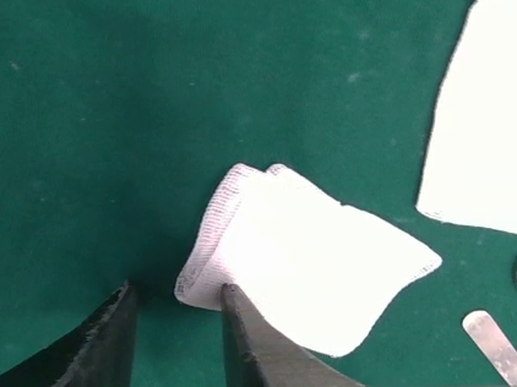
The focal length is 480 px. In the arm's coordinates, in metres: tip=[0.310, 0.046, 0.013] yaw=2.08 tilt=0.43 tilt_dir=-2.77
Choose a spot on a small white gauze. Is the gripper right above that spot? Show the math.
Small white gauze: pixel (507, 150)
Where the gripper would land: (179, 288)
Error right in the picture ≈ 0.096 m
Error up in the picture ≈ 0.044 m
Picture right, in the arm's axes = (cos(yaw), sin(yaw)) = (cos(2.08), sin(2.08)) = (-0.487, 0.873)
Picture up, in the arm's axes = (-sin(yaw), cos(yaw)) = (-0.873, -0.487)
Move = error right × picture right + error up × picture up = 0.096 × (-0.487, 0.873) + 0.044 × (-0.873, -0.487) = (-0.085, 0.062) m
Goal = tip + move = (0.310, 0.046) + (-0.085, 0.062) = (0.225, 0.108) m
Distance to move = √((-0.085)² + 0.062²) = 0.105 m
Lined up (within 0.02 m)? 0.105 ≥ 0.02, so no
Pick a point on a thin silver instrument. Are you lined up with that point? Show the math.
Thin silver instrument: pixel (483, 330)
Where the gripper would land: (179, 288)
Error right in the picture ≈ 0.106 m
Error up in the picture ≈ -0.023 m
Picture right, in the arm's axes = (cos(yaw), sin(yaw)) = (cos(2.08), sin(2.08)) = (-0.487, 0.873)
Picture up, in the arm's axes = (-sin(yaw), cos(yaw)) = (-0.873, -0.487)
Move = error right × picture right + error up × picture up = 0.106 × (-0.487, 0.873) + (-0.023) × (-0.873, -0.487) = (-0.032, 0.104) m
Goal = tip + move = (0.310, 0.046) + (-0.032, 0.104) = (0.278, 0.150) m
Distance to move = √((-0.032)² + 0.104²) = 0.109 m
Lined up (within 0.02 m)? 0.109 ≥ 0.02, so no
